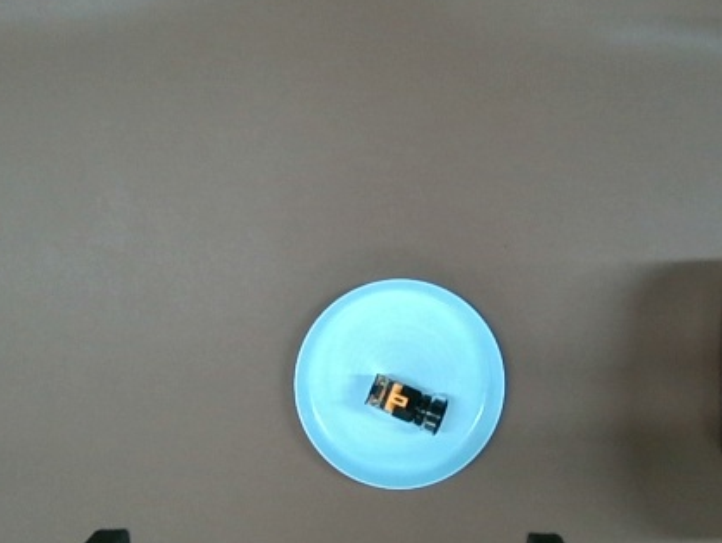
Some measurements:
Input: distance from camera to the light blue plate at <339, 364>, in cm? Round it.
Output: About 60 cm
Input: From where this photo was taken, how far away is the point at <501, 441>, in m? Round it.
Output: About 0.60 m
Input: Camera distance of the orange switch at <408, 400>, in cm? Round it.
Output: About 56 cm
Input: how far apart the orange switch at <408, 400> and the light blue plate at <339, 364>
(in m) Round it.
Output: About 0.08 m
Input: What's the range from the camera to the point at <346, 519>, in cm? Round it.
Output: About 60 cm
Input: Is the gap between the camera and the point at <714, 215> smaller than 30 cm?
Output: No
